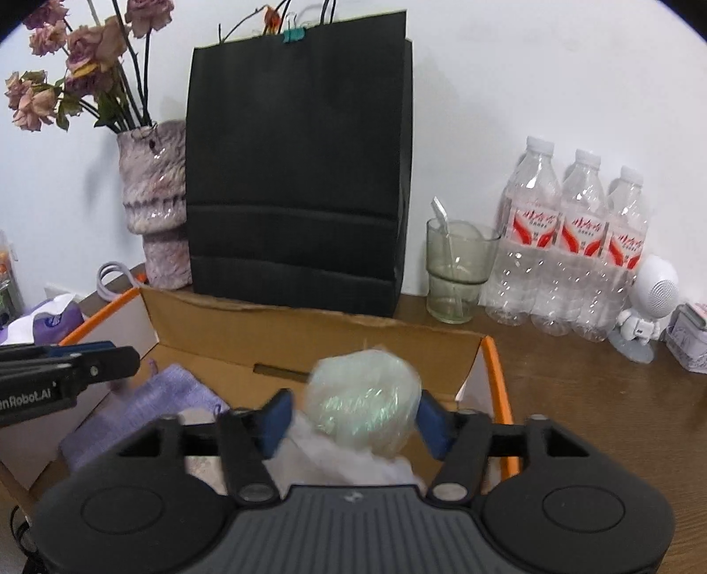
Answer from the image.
Measure how far the point at (172, 198) and the purple cloth pouch at (145, 405) are from each other. In inches, please.
11
the black paper bag at (296, 177) further from lens than the iridescent wrapped ball at (363, 400)
Yes
From the camera, how far is the purple cloth pouch at (145, 405), in inches?
9
Which is more close to camera, the point at (534, 277) or the point at (433, 381)?
point at (433, 381)
i need the depth for the point at (378, 266)
In inches, please.
12
